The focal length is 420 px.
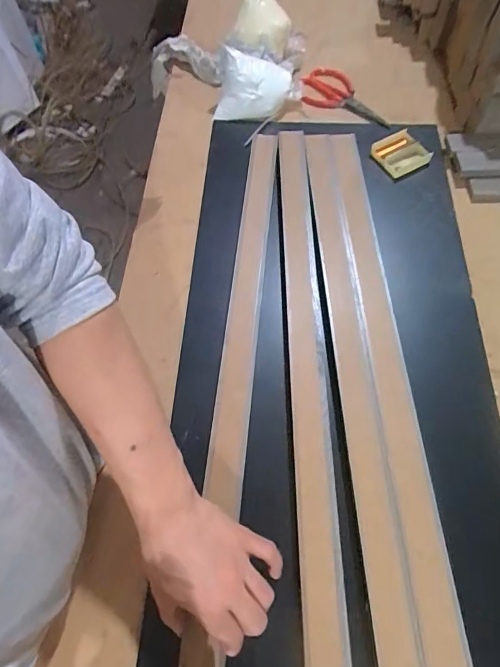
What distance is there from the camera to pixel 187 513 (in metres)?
0.354

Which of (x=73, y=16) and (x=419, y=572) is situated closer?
(x=419, y=572)

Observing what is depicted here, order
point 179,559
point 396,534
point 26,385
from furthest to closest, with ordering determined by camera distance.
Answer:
point 396,534 > point 179,559 > point 26,385

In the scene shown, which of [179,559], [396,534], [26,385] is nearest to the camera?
[26,385]

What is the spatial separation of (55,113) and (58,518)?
200.9 cm

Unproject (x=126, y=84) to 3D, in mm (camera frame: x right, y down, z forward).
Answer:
(-607, -1225, 2062)

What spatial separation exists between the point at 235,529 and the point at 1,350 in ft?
0.800

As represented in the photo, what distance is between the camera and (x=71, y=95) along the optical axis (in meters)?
2.190

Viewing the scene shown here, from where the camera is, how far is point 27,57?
190.8cm

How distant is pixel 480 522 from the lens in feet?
1.466

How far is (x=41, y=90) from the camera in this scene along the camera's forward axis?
6.236ft

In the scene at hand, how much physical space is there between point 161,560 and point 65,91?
251.9cm

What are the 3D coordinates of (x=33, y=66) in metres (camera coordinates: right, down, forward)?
(-0.995, -1.229, 1.928)

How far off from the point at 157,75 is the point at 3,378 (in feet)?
2.417

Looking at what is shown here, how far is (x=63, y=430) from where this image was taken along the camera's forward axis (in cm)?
35.6

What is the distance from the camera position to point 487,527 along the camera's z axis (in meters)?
0.444

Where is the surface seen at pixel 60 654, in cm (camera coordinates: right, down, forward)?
(-17.8, 30.2, 39.4)

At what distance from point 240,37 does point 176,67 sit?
204 millimetres

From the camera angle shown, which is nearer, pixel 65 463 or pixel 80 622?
pixel 65 463

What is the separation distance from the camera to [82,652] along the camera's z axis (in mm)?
395

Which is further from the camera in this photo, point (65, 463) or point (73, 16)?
point (73, 16)

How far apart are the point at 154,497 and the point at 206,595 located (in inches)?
3.46

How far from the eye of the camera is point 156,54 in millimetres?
799
